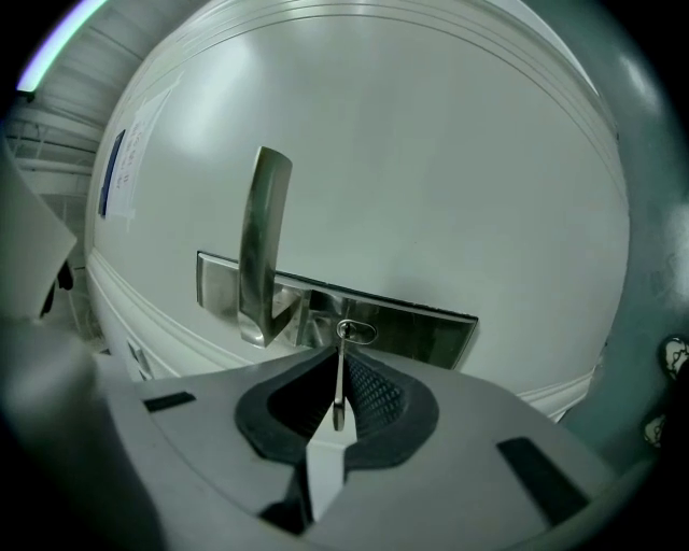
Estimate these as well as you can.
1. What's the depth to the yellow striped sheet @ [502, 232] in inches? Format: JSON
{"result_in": null}
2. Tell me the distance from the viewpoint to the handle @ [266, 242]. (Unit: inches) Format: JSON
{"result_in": 3.5}
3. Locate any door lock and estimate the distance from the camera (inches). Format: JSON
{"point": [353, 333], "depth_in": 5.9}
